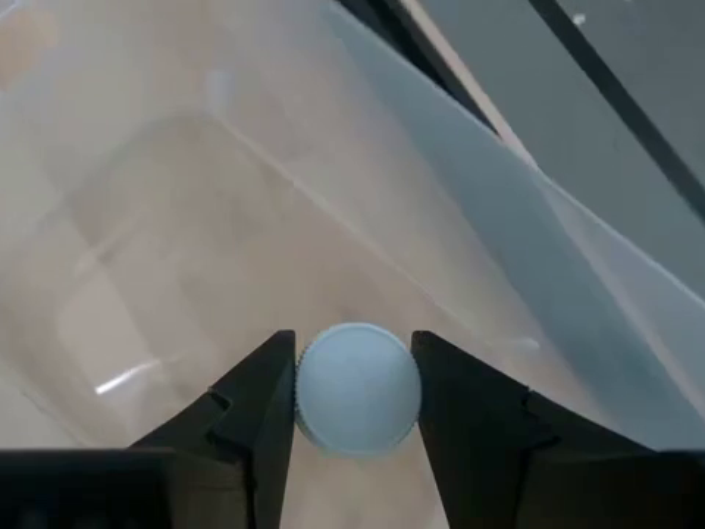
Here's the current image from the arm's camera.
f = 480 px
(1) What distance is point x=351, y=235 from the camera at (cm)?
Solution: 18.9 cm or so.
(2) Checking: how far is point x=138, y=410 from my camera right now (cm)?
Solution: 15.9 cm from the camera.
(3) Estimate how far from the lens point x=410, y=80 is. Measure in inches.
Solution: Roughly 8.3 in.
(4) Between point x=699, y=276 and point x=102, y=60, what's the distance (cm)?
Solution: ~26.7 cm
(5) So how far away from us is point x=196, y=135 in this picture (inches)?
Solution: Point x=196, y=135 sits about 7.3 in away.
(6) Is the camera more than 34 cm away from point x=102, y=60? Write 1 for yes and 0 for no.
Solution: 0
